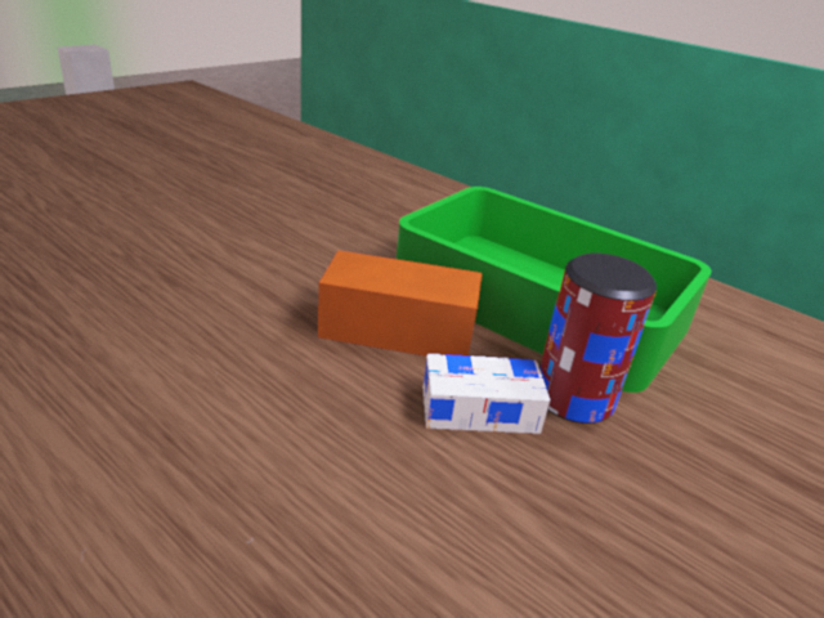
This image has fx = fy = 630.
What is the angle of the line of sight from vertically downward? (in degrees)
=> 58 degrees
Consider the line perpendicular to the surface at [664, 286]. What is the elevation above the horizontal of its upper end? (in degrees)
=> 0 degrees
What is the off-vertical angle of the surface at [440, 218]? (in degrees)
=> 0 degrees
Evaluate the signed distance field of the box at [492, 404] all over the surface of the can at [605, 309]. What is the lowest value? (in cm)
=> 0.4cm
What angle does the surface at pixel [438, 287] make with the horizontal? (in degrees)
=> 0 degrees
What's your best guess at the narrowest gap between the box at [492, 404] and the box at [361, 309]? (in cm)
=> 3.6cm
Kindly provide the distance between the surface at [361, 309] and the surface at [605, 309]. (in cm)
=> 20.6cm
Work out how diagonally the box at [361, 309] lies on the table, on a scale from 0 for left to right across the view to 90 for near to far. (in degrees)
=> 9 degrees
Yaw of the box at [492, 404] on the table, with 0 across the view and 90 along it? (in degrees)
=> 2 degrees
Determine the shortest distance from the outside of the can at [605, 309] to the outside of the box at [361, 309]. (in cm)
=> 6.2cm
